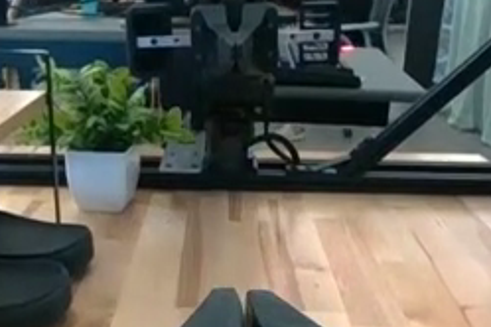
Q: Would turning the camera right reduce the error in centring the white pot near column 103, row 172? Return JSON.
A: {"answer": "no"}
Q: Suppose a fan blew on the white pot near column 103, row 172 from the side that faces the centre of the picture. Which way would it get pushed, right or left? Return JSON.
A: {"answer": "left"}
